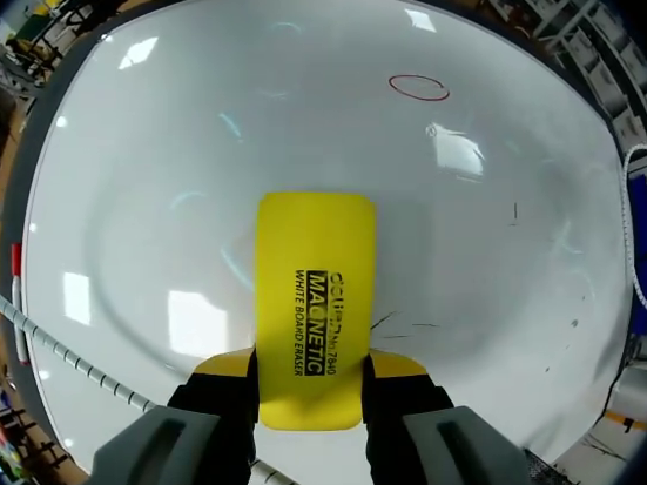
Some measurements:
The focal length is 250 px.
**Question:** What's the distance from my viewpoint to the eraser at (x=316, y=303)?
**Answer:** roughly 8.7 cm

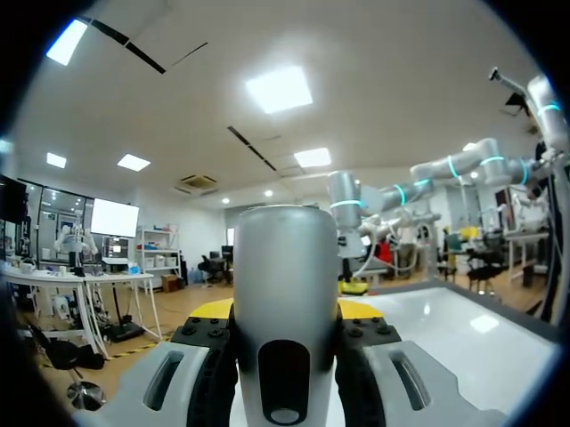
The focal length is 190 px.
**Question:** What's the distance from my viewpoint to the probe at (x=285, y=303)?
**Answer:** roughly 7.0 cm

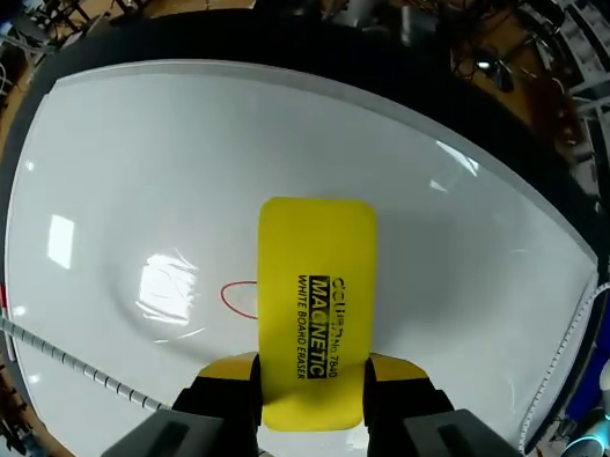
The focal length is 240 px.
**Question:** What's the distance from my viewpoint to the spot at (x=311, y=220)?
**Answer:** roughly 9.0 cm

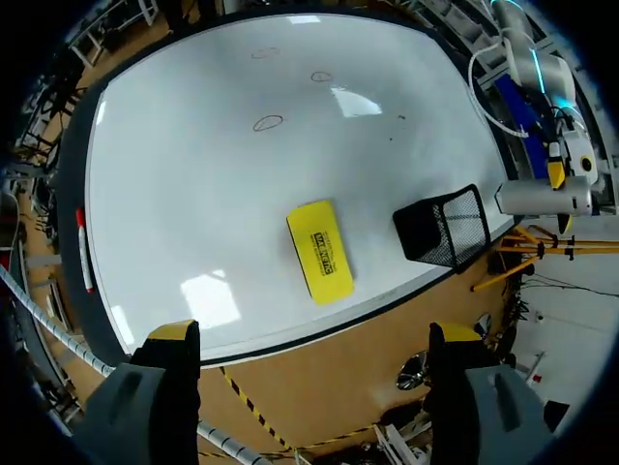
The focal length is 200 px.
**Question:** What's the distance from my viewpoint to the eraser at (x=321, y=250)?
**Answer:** roughly 21.6 cm

